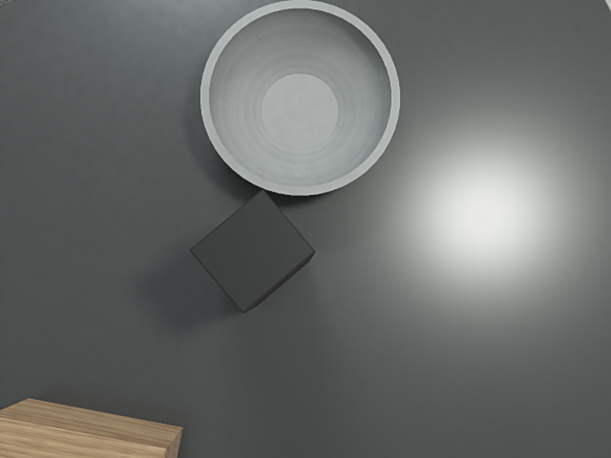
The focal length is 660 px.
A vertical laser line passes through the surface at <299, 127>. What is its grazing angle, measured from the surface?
Around 90 deg
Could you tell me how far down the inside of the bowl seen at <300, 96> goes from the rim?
Around 3 cm
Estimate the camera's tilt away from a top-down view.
Around 5 deg
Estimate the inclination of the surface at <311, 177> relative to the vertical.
Around 41 deg
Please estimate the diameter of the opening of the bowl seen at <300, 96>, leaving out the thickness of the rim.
Around 10 cm
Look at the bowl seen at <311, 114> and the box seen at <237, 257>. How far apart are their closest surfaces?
Around 1 cm
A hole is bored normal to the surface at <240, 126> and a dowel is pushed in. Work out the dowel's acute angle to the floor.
Around 52 deg
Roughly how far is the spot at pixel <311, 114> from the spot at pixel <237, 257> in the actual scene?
Around 14 cm
